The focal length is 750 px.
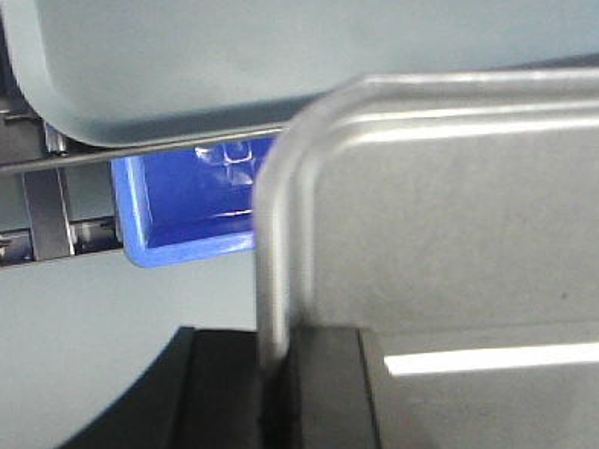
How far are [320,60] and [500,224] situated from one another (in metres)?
0.179

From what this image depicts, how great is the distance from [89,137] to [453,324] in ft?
0.602

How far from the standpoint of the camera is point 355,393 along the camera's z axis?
96 millimetres

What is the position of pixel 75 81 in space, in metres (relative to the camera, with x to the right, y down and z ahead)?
(-0.085, -0.054, 0.279)

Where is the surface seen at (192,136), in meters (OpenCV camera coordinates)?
(-0.041, -0.034, 0.284)

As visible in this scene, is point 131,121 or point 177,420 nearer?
point 177,420

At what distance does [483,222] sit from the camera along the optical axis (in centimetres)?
12.9

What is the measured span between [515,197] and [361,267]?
0.029 m

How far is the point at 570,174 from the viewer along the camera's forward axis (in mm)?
132

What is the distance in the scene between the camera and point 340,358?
0.106m

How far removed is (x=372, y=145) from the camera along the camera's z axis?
12.4 centimetres

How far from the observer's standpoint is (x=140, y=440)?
8.1 centimetres

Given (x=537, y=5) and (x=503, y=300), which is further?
(x=537, y=5)

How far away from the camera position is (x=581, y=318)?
0.463ft

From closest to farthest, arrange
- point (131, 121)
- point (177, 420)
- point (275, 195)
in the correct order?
point (177, 420), point (275, 195), point (131, 121)

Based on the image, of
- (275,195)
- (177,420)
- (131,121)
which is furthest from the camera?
(131,121)

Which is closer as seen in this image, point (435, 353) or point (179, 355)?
point (179, 355)

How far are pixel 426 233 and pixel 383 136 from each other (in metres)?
0.018

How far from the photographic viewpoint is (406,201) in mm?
127

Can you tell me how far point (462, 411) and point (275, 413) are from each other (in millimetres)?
57

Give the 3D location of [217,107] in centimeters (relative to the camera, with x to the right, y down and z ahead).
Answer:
(-3.2, -4.6, 29.0)

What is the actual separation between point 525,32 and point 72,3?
7.02 inches

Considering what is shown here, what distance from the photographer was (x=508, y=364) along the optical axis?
0.471 ft
